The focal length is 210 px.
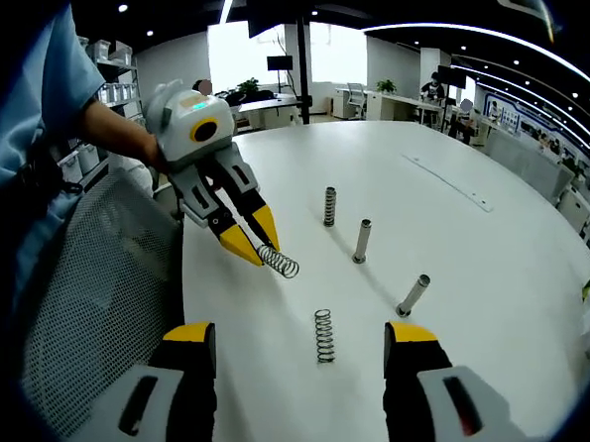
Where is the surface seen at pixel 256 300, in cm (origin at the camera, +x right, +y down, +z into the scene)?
(-4.2, 8.6, 21.1)

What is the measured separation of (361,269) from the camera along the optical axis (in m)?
0.238

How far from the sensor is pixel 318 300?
8.20 inches

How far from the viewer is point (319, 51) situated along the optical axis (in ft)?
11.386

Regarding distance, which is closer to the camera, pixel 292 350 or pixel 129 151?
pixel 292 350

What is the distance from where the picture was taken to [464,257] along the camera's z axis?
0.231 m

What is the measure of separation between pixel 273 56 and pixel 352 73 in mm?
1972

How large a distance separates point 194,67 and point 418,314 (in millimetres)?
4733

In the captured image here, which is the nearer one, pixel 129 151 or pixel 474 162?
pixel 129 151

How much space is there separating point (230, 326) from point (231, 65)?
4.581 meters

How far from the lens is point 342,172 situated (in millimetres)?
440

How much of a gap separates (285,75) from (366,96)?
171.5 centimetres

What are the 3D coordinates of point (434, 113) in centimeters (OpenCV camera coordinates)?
(256.6, -203.3, 286.8)

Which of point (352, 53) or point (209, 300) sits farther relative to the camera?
point (352, 53)

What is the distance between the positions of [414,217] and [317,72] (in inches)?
189.05

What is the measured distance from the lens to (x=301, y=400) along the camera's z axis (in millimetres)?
127

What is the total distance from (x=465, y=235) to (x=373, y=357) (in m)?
0.264

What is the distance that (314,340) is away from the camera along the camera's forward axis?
0.174 metres

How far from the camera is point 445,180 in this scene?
1.361ft

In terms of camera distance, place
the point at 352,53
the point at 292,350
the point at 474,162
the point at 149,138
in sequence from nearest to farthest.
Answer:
1. the point at 292,350
2. the point at 149,138
3. the point at 474,162
4. the point at 352,53

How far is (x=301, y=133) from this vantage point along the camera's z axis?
0.713m

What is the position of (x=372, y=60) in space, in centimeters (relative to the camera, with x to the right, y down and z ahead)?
(184.3, -395.1, 375.5)

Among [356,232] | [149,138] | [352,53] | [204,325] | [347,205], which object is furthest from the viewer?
[352,53]
